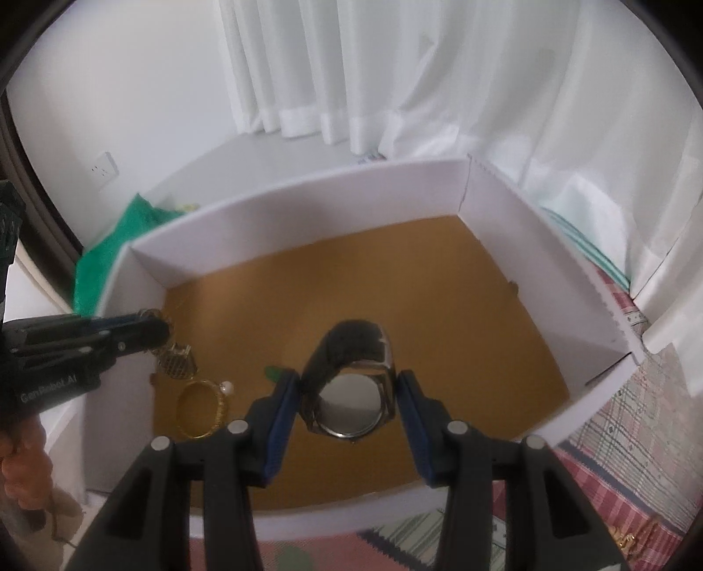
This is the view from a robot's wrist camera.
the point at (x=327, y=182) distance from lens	0.28 m
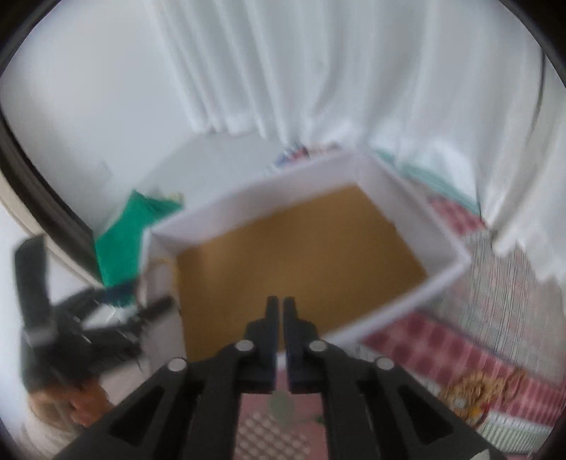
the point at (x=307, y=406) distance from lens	0.24 m
